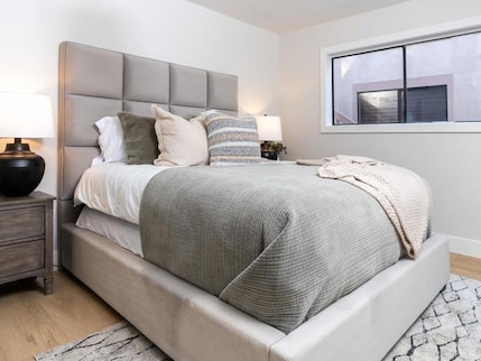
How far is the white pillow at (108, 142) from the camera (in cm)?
257.8
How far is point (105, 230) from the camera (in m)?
2.018
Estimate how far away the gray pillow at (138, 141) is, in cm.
250.8
